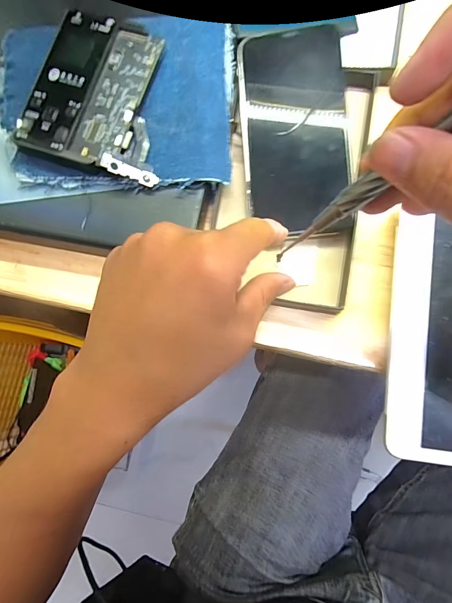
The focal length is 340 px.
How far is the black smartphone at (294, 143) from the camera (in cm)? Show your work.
Edge pixels: (278, 33), (295, 236)
True span across the line of sight ~ 13.9 cm
Span in the image = sqrt((295 - 278)**2 + (236 - 33)**2) = 204 px
Distance = focal length * true span / span in the image = 340 * 13.9 / 204 = 23.2 cm
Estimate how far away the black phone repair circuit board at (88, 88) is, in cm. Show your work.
Edge pixels: (13, 131), (159, 178)
True span across the line of sight ~ 10.4 cm
Span in the image = sqrt((159 - 13)**2 + (178 - 131)**2) = 153 px
Distance = focal length * true span / span in the image = 340 * 10.4 / 153 = 23.1 cm
